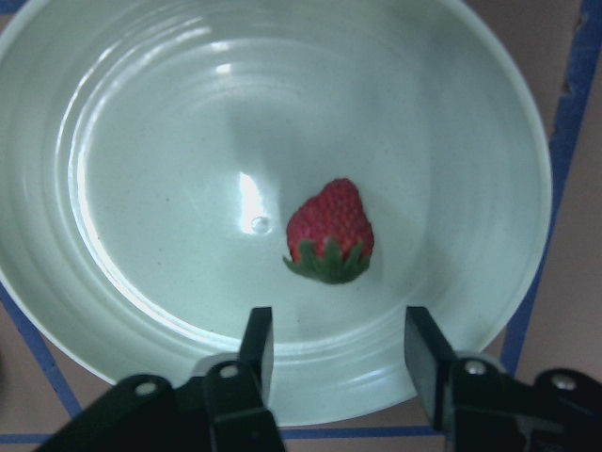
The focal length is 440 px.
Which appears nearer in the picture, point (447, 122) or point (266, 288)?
point (447, 122)

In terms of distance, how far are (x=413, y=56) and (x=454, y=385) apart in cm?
9.0

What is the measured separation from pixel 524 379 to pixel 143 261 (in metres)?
0.195

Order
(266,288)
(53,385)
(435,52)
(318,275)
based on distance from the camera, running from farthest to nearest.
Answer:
1. (53,385)
2. (266,288)
3. (318,275)
4. (435,52)

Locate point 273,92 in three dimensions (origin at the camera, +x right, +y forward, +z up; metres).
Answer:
(-0.011, 0.142, 0.042)

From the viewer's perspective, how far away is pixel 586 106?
149 millimetres

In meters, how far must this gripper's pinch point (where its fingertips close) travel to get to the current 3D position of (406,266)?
0.040

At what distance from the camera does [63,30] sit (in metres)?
0.124

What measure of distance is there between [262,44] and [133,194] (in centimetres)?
7.4

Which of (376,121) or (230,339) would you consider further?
(230,339)

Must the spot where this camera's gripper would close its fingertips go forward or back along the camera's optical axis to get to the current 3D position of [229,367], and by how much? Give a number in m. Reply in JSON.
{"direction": "back", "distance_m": 0.050}

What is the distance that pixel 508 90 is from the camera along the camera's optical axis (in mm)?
125

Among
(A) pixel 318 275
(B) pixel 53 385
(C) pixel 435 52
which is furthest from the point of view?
(B) pixel 53 385

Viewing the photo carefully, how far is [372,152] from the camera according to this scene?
15.2 centimetres

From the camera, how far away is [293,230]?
15.1 centimetres

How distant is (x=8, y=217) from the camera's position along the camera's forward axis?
0.157 meters

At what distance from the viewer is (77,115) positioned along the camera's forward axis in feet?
0.471

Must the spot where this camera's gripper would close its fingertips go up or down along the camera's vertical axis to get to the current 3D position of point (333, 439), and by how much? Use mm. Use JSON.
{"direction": "down", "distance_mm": 88}

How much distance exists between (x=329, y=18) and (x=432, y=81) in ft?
0.117

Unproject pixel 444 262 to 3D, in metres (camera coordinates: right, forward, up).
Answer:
(0.053, 0.172, -0.015)

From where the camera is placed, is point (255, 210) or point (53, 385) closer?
point (255, 210)

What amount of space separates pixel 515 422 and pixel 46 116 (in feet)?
0.505

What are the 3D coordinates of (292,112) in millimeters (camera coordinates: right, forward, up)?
(-5, 145, 37)

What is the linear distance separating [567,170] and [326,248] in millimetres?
95

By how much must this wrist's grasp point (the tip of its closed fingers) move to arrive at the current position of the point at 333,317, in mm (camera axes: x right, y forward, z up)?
(0, 35, -3)

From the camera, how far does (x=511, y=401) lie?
9.8 cm

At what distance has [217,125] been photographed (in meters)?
0.149
